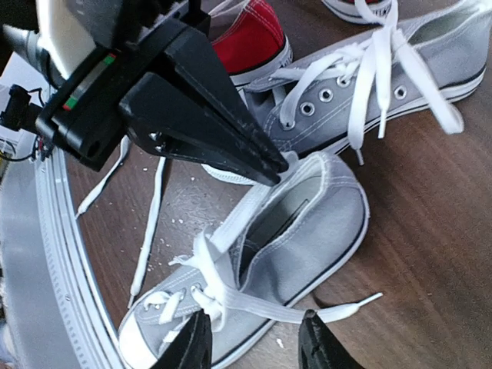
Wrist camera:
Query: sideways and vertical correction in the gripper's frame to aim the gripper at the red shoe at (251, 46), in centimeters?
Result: left by 0.1 / up by 11.2
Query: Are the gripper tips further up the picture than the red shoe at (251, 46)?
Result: no
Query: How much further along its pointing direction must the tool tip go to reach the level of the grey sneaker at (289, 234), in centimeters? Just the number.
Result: 6.1
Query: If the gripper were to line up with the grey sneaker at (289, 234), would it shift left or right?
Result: right
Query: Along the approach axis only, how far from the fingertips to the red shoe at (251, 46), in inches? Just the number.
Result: 6.5
